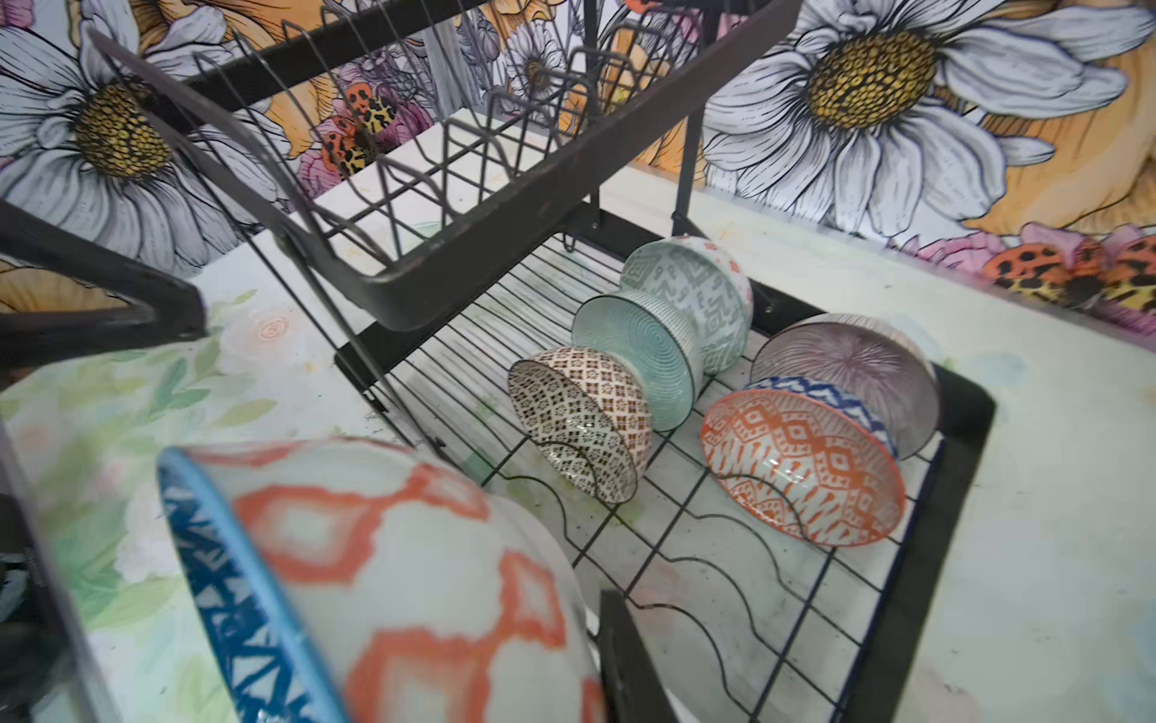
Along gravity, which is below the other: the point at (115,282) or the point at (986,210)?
the point at (986,210)
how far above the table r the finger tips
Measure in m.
0.211 m
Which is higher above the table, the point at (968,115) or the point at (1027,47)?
the point at (1027,47)
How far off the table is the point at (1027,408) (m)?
0.000 m
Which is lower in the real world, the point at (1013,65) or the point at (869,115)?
the point at (869,115)
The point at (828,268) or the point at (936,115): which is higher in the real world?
the point at (936,115)
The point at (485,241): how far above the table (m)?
0.244 m
